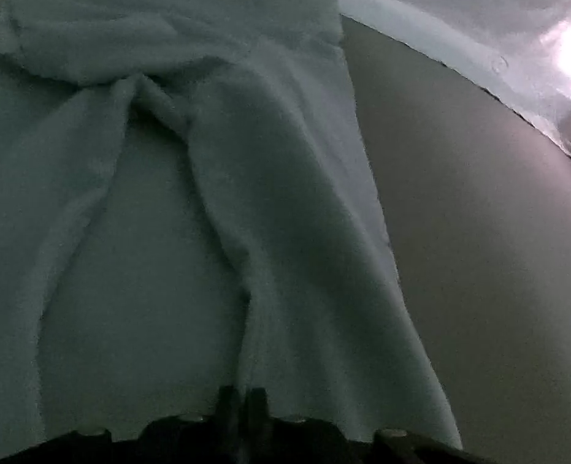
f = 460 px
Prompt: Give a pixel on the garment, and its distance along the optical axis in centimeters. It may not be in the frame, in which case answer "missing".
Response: (x=61, y=197), 16.6 cm

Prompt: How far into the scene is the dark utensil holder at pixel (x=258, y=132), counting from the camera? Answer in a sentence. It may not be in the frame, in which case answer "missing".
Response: missing

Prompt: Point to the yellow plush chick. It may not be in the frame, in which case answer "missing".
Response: missing

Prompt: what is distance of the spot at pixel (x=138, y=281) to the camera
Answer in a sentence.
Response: I'd estimate 16.5 cm.

